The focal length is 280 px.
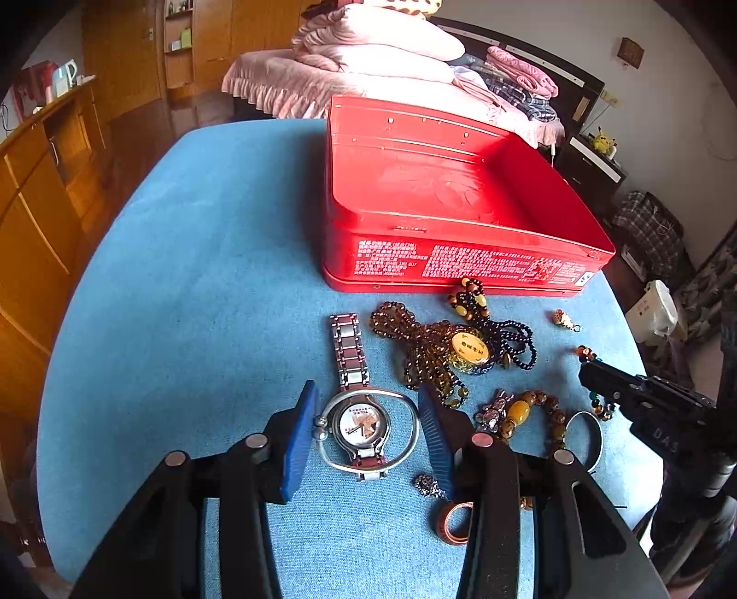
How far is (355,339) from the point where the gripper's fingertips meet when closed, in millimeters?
38

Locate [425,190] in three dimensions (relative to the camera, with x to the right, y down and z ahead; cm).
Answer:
(5.8, -12.7, 26.6)

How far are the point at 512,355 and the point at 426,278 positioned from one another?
7.8 cm

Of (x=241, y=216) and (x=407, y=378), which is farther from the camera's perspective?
(x=241, y=216)

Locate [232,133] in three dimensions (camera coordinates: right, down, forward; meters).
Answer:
(-0.182, -0.241, 0.291)

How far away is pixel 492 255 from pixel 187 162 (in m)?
0.333

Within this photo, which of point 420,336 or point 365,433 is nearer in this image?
point 365,433

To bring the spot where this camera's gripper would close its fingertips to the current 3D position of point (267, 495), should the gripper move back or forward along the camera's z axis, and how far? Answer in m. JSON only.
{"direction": "back", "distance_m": 0.072}

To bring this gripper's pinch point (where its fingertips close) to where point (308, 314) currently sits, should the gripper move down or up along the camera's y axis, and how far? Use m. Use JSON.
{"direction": "up", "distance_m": 0.035}

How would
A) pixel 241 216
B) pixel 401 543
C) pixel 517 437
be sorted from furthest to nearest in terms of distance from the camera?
pixel 241 216 > pixel 517 437 > pixel 401 543

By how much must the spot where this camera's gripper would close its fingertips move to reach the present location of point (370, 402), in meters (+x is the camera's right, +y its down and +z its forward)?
(0.001, 0.011, 0.012)

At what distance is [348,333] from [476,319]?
0.084 m

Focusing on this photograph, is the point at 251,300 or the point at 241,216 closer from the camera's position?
the point at 251,300

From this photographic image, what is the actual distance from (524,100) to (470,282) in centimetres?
169.0

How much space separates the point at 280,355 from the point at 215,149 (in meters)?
0.288

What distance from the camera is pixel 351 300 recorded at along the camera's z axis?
181 mm

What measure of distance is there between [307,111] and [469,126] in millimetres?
842

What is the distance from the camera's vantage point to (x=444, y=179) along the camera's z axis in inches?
11.29

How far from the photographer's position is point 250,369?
0.482 feet

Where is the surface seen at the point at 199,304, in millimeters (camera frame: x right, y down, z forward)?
(-111, -6, 162)

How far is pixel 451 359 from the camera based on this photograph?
0.162 m

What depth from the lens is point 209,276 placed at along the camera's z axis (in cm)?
17.4

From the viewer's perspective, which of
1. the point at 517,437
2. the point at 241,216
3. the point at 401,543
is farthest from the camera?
the point at 241,216

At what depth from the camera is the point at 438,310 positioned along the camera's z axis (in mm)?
188

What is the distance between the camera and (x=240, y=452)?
0.068 metres

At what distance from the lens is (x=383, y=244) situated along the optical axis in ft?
0.491

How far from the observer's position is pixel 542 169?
251 mm
